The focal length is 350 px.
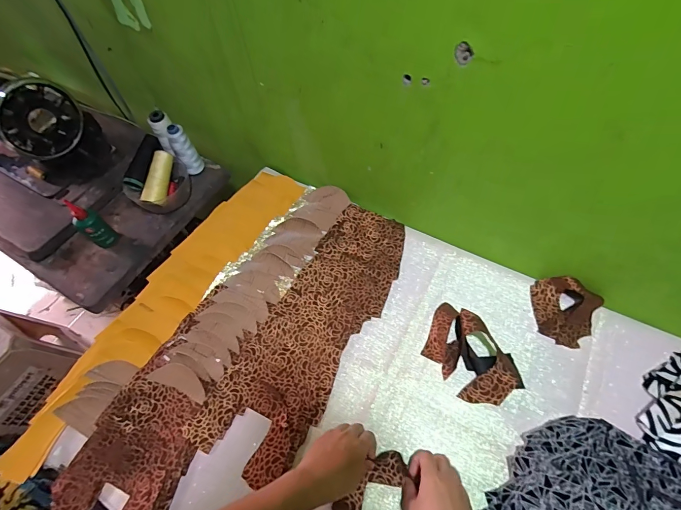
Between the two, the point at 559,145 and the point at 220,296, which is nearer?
the point at 559,145

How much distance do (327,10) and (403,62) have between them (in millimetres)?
113

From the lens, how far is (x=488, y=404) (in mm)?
508

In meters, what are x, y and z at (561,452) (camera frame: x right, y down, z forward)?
(0.285, 0.256, 0.454)

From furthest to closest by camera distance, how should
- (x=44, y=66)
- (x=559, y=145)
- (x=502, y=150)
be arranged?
1. (x=44, y=66)
2. (x=502, y=150)
3. (x=559, y=145)

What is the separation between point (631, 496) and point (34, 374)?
1.421 meters

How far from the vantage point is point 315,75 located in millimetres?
516

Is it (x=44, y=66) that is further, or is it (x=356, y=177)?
(x=44, y=66)

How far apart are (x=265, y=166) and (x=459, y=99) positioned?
1.566ft

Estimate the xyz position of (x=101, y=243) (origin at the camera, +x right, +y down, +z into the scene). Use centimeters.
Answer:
(-46.2, -2.3, 67.9)

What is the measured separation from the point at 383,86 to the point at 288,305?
367 millimetres

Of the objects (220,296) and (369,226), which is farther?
(369,226)

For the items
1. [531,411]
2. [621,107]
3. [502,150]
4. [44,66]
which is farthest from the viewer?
[44,66]

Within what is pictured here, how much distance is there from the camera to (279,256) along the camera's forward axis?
648 millimetres

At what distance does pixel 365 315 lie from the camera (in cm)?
58.9

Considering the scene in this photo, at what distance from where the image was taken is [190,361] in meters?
0.558

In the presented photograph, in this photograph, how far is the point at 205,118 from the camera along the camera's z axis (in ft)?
2.538

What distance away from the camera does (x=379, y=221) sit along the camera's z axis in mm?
678

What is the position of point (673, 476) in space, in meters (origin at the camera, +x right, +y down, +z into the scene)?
(0.418, 0.278, 0.441)

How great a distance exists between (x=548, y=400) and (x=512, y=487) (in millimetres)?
137

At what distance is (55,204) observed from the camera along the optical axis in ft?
2.450

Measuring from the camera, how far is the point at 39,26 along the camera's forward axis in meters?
0.889

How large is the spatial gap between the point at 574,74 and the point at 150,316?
26.61 inches
